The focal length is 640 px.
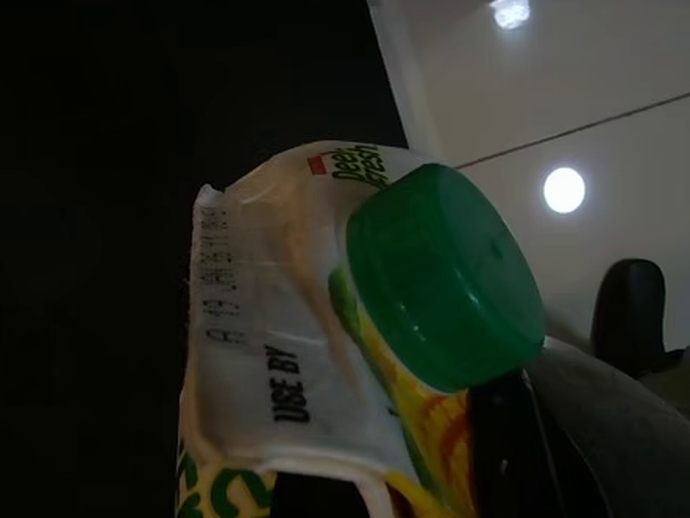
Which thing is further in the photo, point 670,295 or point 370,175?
point 670,295

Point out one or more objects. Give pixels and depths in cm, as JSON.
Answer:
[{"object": "green-capped carton", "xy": [345, 359], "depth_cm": 7.0}]

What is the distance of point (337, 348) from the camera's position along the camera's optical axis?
71 millimetres

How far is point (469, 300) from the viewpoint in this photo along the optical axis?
6.8 cm

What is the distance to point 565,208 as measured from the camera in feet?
2.057

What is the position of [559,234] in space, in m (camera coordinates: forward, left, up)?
(0.629, -0.215, 0.025)

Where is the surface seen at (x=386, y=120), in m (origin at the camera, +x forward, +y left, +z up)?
(0.571, -0.037, 0.123)

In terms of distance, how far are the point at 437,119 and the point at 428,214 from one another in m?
0.575

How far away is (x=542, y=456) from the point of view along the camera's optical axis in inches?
2.71

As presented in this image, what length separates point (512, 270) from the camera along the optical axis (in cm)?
7.6

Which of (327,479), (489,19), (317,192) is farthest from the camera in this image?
(489,19)

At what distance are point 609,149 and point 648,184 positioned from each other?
54 mm

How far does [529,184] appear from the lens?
0.627 m

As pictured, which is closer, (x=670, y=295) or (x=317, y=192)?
(x=317, y=192)

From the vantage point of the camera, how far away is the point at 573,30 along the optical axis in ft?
2.051

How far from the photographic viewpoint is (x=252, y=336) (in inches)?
2.73

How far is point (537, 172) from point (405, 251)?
0.592m
